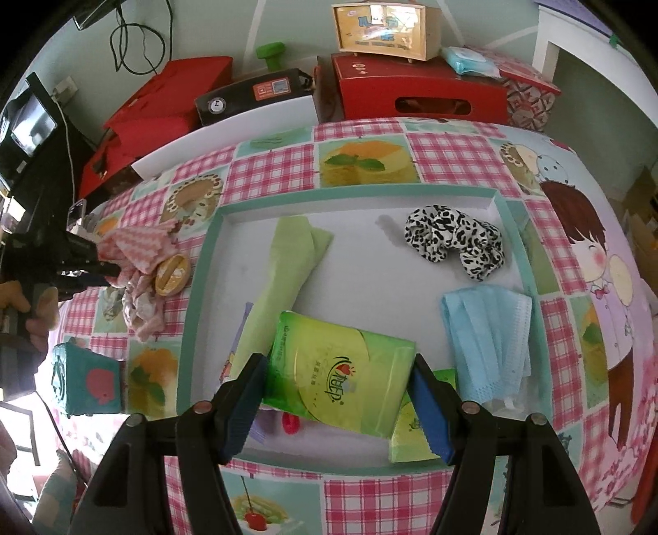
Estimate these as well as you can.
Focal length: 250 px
Can you tell how far point (x=235, y=491) is from the camera? [millimeters] Tell me briefly.
Answer: Point (x=235, y=491) sits 155 millimetres from the camera.
Is point (x=399, y=408) nearer the camera than point (x=471, y=189), or is it the reverse? Tell me briefly.
Answer: Checking point (x=399, y=408) against point (x=471, y=189), the one with less depth is point (x=399, y=408).
I want to know how far point (x=358, y=254) is from the camera. [millimeters] Tell me briefly.
Answer: The depth of point (x=358, y=254) is 221 millimetres.
What's the distance from my viewpoint to point (x=335, y=270)? [millimeters] Tell me briefly.
Answer: The camera is separated from point (x=335, y=270) by 218 millimetres.
Let me know the depth of point (x=124, y=377). [millimeters] Tell me briefly.
Answer: Point (x=124, y=377) has a depth from the camera of 215 millimetres.
